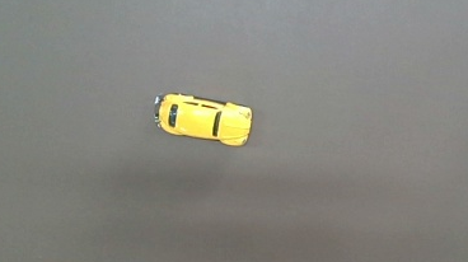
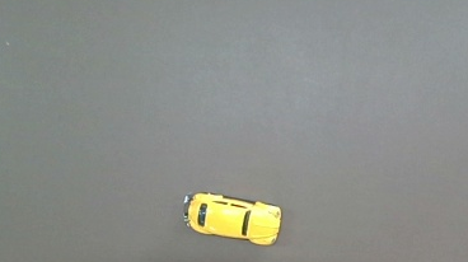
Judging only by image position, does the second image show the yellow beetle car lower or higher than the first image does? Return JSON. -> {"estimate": "lower"}
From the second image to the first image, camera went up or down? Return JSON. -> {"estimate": "down"}
